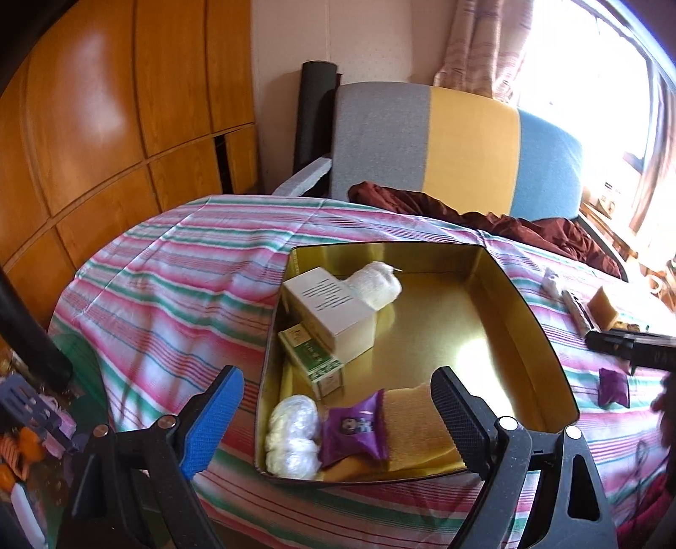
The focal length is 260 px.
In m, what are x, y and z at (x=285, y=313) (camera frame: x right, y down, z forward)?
(-0.054, 0.020, 0.274)

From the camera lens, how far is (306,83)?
34.10 inches

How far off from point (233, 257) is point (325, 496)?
0.38 meters

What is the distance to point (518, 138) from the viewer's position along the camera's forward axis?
0.69 metres

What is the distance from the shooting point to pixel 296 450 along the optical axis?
0.16m

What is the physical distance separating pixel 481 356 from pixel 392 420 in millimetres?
150

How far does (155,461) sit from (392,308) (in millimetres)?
293

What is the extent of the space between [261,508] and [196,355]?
18.0cm

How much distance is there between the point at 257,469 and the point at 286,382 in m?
0.11

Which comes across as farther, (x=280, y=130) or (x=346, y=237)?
(x=280, y=130)

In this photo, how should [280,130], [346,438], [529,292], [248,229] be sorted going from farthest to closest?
1. [280,130]
2. [248,229]
3. [529,292]
4. [346,438]

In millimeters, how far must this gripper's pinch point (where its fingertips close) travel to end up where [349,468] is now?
104

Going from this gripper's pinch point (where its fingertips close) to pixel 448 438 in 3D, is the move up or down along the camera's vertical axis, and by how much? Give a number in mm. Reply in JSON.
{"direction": "down", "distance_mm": 70}

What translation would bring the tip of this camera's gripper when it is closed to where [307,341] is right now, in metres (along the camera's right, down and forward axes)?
(-0.027, 0.009, 0.110)

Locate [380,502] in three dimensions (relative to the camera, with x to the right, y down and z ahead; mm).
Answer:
(34, 163, 153)

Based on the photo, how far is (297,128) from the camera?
0.99 metres

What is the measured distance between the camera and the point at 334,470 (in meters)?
0.17

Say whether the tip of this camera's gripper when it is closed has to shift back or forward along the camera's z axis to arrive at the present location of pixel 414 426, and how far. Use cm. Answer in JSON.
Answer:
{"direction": "forward", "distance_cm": 3.4}

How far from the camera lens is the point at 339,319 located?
0.762 feet

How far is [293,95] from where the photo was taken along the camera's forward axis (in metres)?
1.02

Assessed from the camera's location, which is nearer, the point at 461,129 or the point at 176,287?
the point at 176,287

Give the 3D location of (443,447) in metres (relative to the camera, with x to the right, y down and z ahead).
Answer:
(0.077, 0.110, 0.152)

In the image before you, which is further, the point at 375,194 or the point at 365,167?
the point at 365,167

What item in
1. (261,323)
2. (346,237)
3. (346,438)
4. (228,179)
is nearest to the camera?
(346,438)

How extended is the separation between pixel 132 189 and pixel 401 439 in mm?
920

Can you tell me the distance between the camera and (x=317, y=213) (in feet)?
1.70

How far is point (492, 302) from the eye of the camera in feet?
1.02
